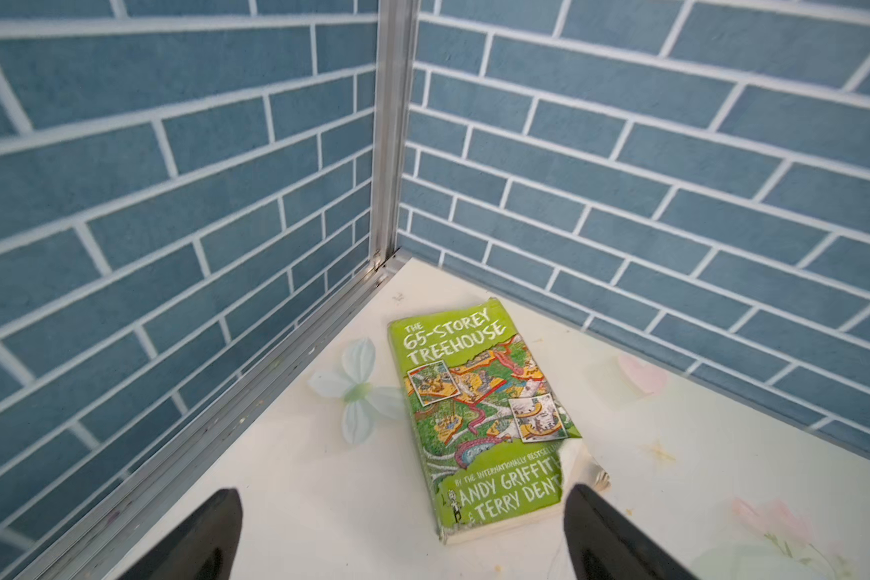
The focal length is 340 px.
length estimate for the green paperback (inches) = 7.6
width (the green paperback) (inches) = 5.1
the green paperback camera depth (inches) = 11.4
